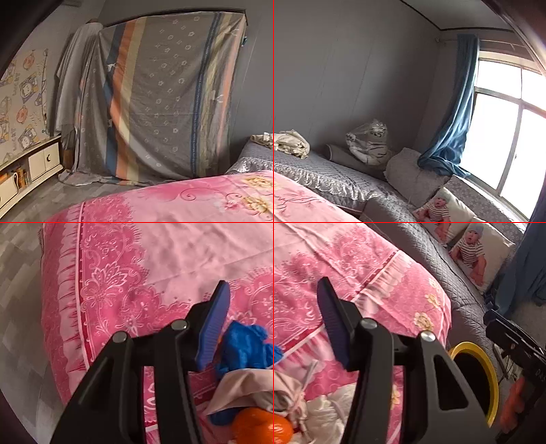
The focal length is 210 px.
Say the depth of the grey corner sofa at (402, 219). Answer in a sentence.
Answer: Seen from the camera, the grey corner sofa at (402, 219) lies at a depth of 1.133 m.
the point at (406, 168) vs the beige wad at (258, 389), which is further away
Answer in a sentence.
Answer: Ranking the point at (406, 168) and the beige wad at (258, 389) by depth, the farther comes out as the point at (406, 168).
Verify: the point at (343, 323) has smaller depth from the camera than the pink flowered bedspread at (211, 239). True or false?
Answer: True
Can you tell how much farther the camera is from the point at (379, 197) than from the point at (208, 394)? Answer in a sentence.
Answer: The depth of the point at (379, 197) exceeds that of the point at (208, 394) by 1.245 m.
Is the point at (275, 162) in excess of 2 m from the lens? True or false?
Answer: False
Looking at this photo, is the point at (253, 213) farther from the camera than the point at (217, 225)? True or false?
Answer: True
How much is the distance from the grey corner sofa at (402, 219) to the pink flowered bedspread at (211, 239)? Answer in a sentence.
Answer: The pink flowered bedspread at (211, 239) lies at a distance from the grey corner sofa at (402, 219) of about 1.200 m.
